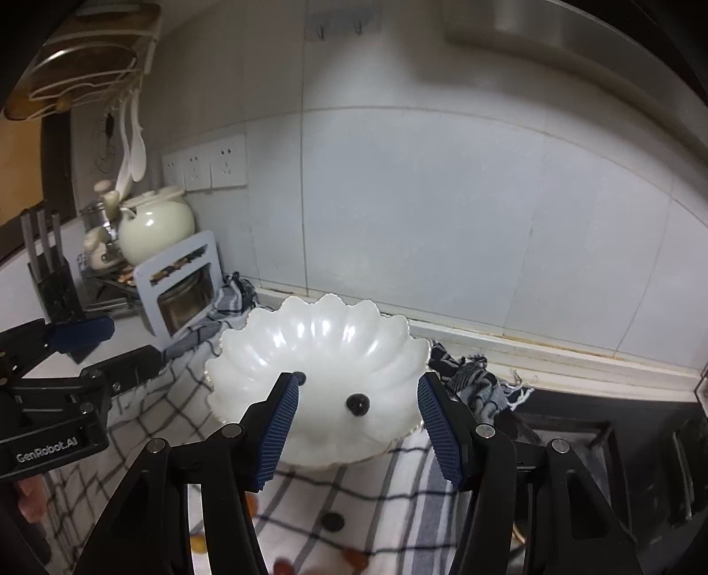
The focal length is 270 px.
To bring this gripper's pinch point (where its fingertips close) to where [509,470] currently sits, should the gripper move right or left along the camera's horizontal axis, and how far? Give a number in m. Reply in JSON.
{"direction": "right", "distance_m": 0.039}

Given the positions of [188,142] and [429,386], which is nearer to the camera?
[429,386]

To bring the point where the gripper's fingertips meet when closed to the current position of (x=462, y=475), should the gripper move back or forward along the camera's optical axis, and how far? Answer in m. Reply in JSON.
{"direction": "back", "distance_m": 0.068}

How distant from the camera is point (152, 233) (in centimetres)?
35.5

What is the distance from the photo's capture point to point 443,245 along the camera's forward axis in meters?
0.37

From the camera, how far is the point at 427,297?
418mm

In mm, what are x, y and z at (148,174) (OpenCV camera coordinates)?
(-510, -316, 463)

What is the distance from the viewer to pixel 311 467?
0.24 m

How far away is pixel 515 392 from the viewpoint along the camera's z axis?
0.34m

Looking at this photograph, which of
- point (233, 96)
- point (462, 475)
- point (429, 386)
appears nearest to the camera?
point (462, 475)

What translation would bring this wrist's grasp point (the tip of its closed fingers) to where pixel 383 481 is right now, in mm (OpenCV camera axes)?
(27, 156, 122)

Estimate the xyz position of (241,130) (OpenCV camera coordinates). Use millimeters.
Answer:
(-194, -291, 360)

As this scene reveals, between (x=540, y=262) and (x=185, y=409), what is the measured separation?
55.1 cm

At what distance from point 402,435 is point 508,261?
274 mm

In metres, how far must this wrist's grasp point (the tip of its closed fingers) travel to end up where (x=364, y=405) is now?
0.21

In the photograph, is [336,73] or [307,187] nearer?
[336,73]

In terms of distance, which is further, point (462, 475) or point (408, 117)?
point (408, 117)

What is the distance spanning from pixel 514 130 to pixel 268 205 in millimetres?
392

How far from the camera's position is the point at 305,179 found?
1.246 ft

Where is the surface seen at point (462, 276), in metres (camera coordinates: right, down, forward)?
(0.155, -0.040, 0.381)

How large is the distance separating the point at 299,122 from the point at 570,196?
0.40 meters

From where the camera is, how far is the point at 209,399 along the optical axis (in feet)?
0.84

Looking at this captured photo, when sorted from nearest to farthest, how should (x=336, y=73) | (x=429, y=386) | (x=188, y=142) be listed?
1. (x=429, y=386)
2. (x=336, y=73)
3. (x=188, y=142)

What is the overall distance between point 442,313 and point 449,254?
3.95 inches

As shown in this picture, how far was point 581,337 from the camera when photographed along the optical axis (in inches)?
13.84

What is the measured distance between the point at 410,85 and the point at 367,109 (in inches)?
2.67

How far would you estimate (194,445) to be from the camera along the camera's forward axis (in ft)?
0.21
